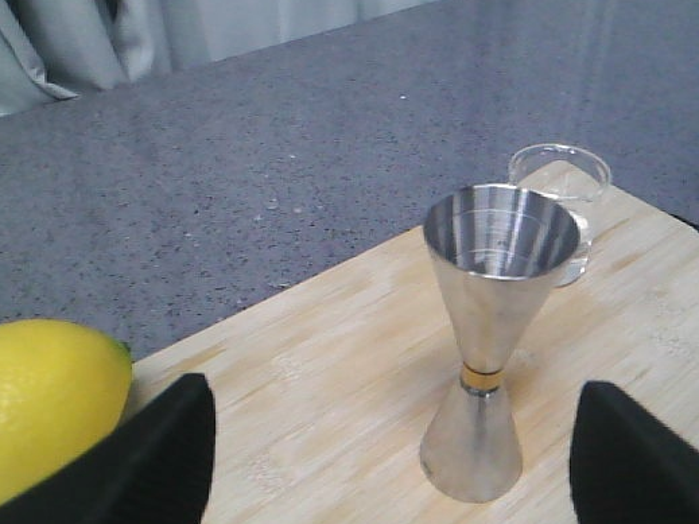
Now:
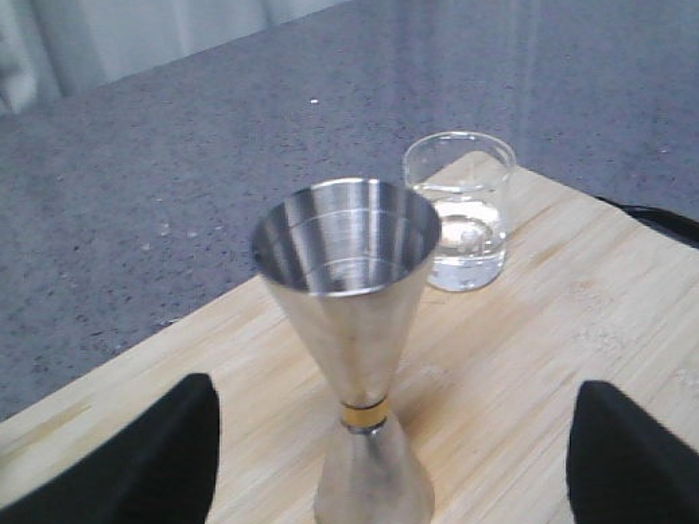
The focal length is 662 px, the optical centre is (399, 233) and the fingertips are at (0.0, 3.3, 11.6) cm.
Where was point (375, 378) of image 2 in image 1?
[502, 350]
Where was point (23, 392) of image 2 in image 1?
[159, 332]
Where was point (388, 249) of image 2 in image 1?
[526, 247]
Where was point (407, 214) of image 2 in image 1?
[550, 222]
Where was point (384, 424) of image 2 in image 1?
[496, 391]
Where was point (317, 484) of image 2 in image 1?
[422, 435]
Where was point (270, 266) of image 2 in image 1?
[433, 243]
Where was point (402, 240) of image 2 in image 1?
[541, 242]
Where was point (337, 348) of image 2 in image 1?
[481, 319]
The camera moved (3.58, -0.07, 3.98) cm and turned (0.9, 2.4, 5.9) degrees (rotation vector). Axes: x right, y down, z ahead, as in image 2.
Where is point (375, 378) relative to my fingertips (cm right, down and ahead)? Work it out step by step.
In image 1: (502, 350)
Lens distortion: small
With the camera's turn undone = (502, 350) rotated by (-0.9, -2.4, -5.9) degrees = (486, 350)
Disparity in x = 486 - 375 = 111 px
Pixels from centre = 486 - 399 = 87 px
Depth = (focal length * move right - pixels from centre * move ahead) / disparity = (662 * 3.58 - 87 * 3.98) / 111 = (2369.96 - 346.26) / 111 = 2023.7 / 111 = 18.2 cm
Right of the camera = (x - centre x) * depth / focal length = (375 - 399) * 18.2 / 662 = -0.7 cm
Down from the camera = (y - centre y) * depth / focal length = (378 - 233) * 18.2 / 662 = 4.0 cm
Offset = (right, down, depth) - fingertips = (-0.7, 4.0, 18.2) - (0.0, 3.3, 11.6) = (-0.7, 0.7, 6.6) cm
Between the fingers? no
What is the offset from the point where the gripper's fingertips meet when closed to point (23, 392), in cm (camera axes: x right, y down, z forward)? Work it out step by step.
In image 1: (159, 332)
Lens distortion: small
With the camera's turn undone = (159, 332) rotated by (-0.9, -2.4, -5.9) degrees = (139, 370)
Disparity in x = 139 - 23 = 116 px
Pixels from centre = 139 - 399 = -260 px
Depth = (focal length * move right - pixels from centre * move ahead) / disparity = (662 * 3.58 - (-260) * 3.98) / 116 = (2369.96 - (-1034.8)) / 116 = 3404.76 / 116 = 29.4 cm
Right of the camera: about -16.5 cm
Down from the camera: about 6.9 cm
Offset = (right, down, depth) - fingertips = (-16.5, 6.9, 29.4) - (0.0, 3.3, 11.6) = (-16.5, 3.6, 17.8) cm
Between the fingers? no
